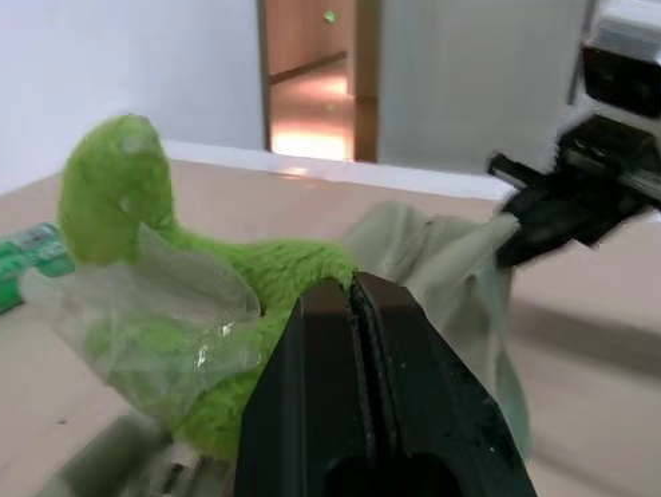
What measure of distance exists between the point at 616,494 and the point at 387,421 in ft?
0.880

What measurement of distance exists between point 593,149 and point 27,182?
690 mm

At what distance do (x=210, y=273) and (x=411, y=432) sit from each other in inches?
2.45

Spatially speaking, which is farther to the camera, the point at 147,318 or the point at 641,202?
the point at 641,202

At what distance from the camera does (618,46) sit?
9.44 inches

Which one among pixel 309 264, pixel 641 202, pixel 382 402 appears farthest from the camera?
pixel 641 202

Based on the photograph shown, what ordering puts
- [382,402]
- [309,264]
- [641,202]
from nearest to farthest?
[382,402] → [309,264] → [641,202]

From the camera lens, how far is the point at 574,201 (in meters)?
0.268

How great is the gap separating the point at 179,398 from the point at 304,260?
3.9cm

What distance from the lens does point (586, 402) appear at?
0.326 metres

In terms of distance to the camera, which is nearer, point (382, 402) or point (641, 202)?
point (382, 402)

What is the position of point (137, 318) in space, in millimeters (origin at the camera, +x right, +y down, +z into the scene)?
(-40, 14, 106)

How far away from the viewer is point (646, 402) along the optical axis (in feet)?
1.076

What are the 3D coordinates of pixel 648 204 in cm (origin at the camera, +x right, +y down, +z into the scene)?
(15.4, -2.1, 26.3)

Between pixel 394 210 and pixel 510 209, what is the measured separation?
81mm

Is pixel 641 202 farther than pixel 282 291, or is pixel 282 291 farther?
pixel 641 202

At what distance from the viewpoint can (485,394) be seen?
67mm

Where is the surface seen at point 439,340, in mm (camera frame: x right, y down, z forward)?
(15, 13, 74)

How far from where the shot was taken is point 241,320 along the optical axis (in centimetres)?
10.9

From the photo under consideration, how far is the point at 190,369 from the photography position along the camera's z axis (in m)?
0.109

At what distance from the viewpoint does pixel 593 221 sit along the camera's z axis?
26.7cm

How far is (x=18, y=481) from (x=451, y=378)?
29.1 centimetres

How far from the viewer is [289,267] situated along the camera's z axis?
10.6cm
